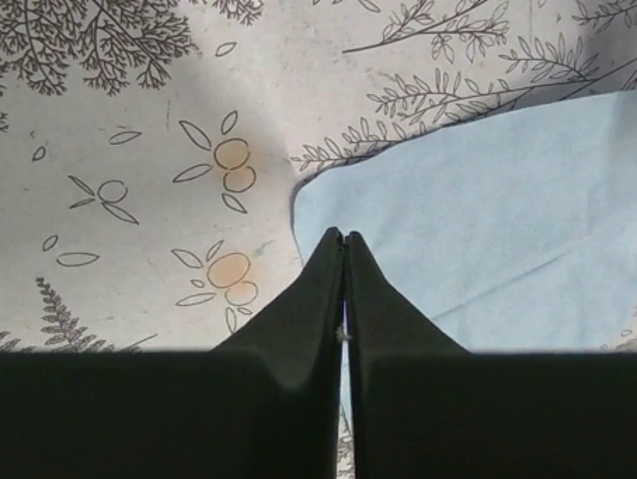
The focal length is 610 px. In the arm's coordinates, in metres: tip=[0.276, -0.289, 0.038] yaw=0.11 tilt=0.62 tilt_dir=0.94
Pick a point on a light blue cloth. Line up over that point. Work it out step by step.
Light blue cloth: at (498, 208)
Going straight down, the gripper lands at: (300, 189)
Offset right in the picture ≈ 0.072 m
Offset up in the picture ≈ -0.022 m
Picture right, in the arm's axes = (cos(yaw), sin(yaw)) = (cos(0.11), sin(0.11)) = (0.994, 0.110)
Picture up, in the arm's axes = (-sin(yaw), cos(yaw)) = (-0.110, 0.994)
Move = offset right × picture right + offset up × picture up = 0.072 × (0.994, 0.110) + (-0.022) × (-0.110, 0.994) = (0.074, -0.014) m
New position = tip + move = (0.276, -0.289) + (0.074, -0.014) = (0.350, -0.303) m
Length of the move = √(0.074² + (-0.014)²) = 0.075 m
Lined up to begin with (within 0.02 m)? 0.075 ≥ 0.02, so no
